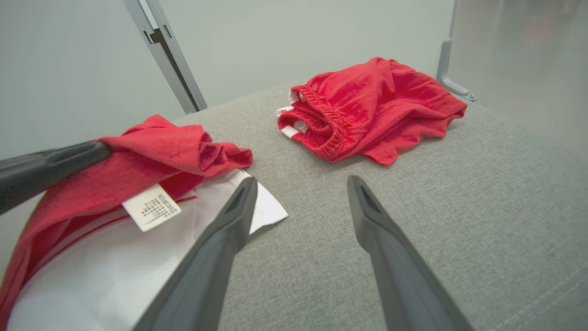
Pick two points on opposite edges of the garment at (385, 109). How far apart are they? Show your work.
Actual size ~ 17.5 cm
Edge pixels: (291, 138), (448, 91)
Size in pixels = sqrt((448 - 291)**2 + (138 - 91)**2) = 164 px
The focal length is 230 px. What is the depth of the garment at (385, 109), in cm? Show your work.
Depth = focal length * actual size / size in pixels = 230 * 17.5 / 164 = 24.5 cm
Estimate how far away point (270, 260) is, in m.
0.174
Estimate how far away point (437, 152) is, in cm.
22.3
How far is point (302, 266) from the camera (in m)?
0.168
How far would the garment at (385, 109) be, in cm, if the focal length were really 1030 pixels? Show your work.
Depth = focal length * actual size / size in pixels = 1030 * 17.5 / 164 = 109.9 cm
